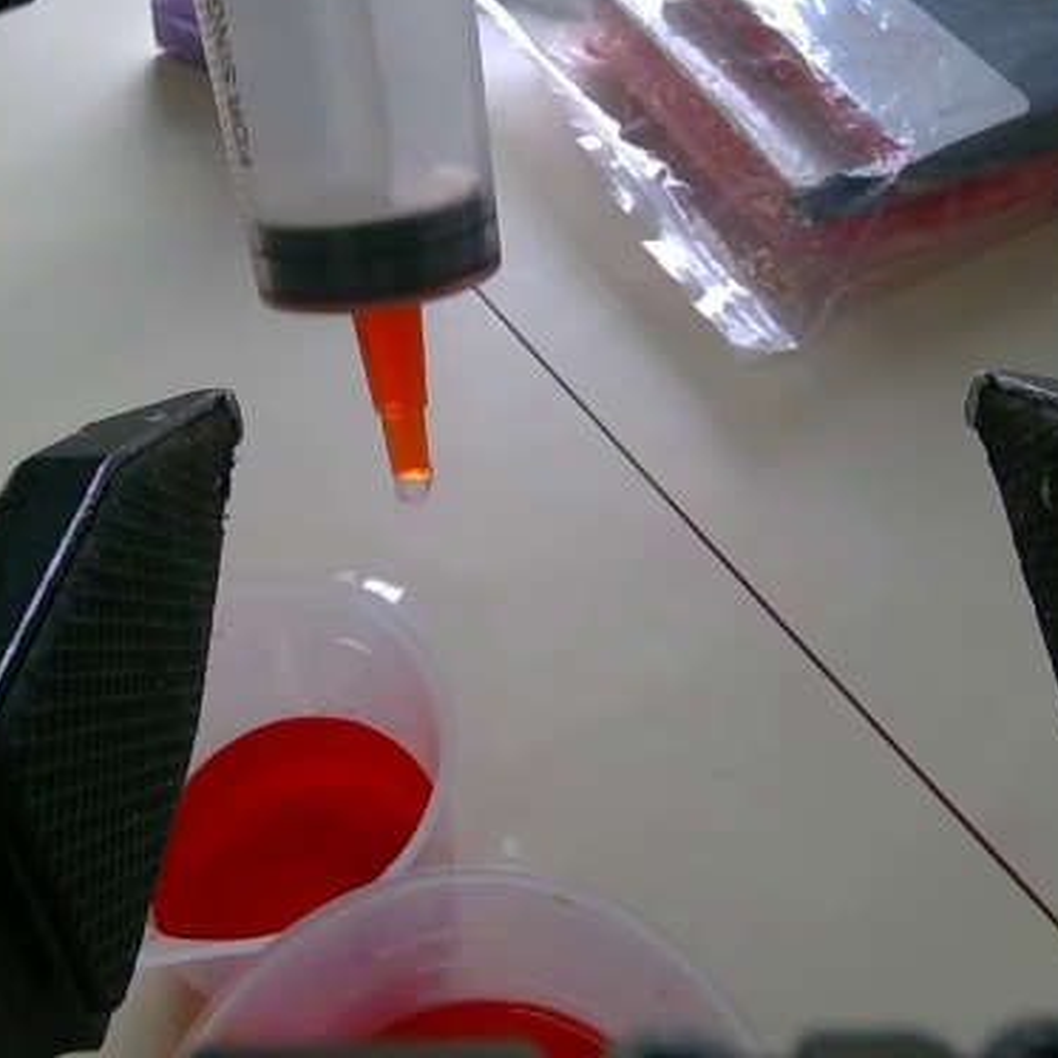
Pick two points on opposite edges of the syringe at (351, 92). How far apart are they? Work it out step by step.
Physical size ≈ 3.7 cm
Endpoints: (219, 109), (481, 77)
Apparent size = √((481 − 219)² + (109 − 77)²) = 264 px
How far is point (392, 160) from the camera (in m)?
0.15
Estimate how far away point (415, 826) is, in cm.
25.2
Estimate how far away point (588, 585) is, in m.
0.34
